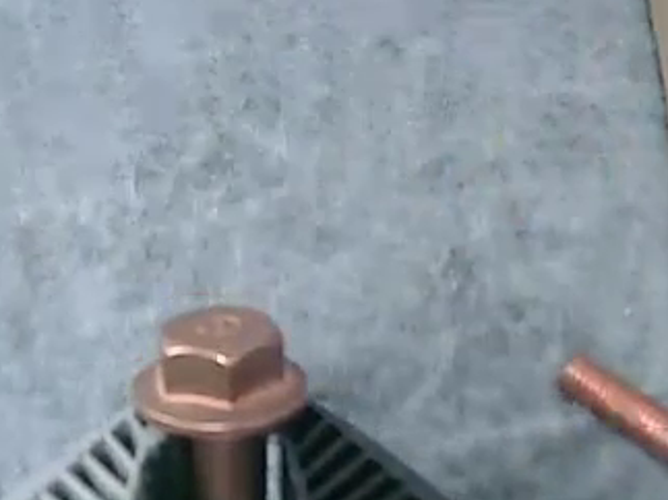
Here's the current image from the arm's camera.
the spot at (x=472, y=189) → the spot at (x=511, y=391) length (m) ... 0.047
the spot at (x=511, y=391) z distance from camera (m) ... 0.186
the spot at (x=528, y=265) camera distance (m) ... 0.200
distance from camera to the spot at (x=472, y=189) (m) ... 0.208
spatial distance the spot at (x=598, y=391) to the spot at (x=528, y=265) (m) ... 0.032
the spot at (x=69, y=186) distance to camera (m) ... 0.195
